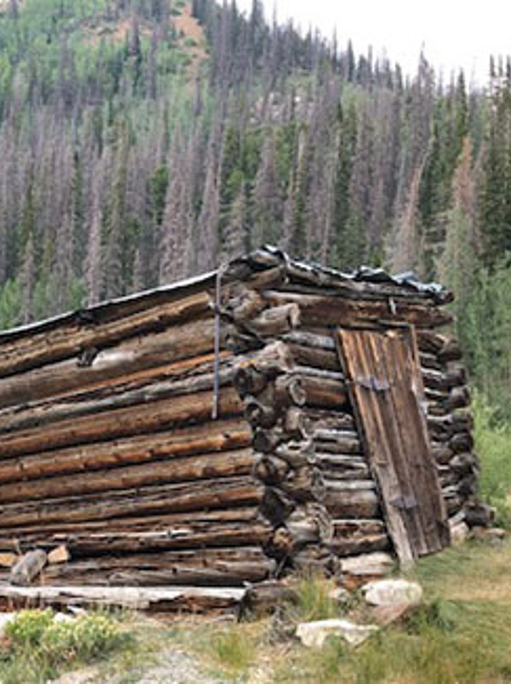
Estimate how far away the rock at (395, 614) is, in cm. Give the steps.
Opposite edges: (372, 611), (418, 604)
True size: about 35.7 cm
Apparent size = sqrt((418 - 372)^2 + (611 - 604)^2) = 47 px
Focal length: about 890 px
Distance from the camera = focal length * true size / apparent size = 890 * 35.7 / 47 = 676.0 cm
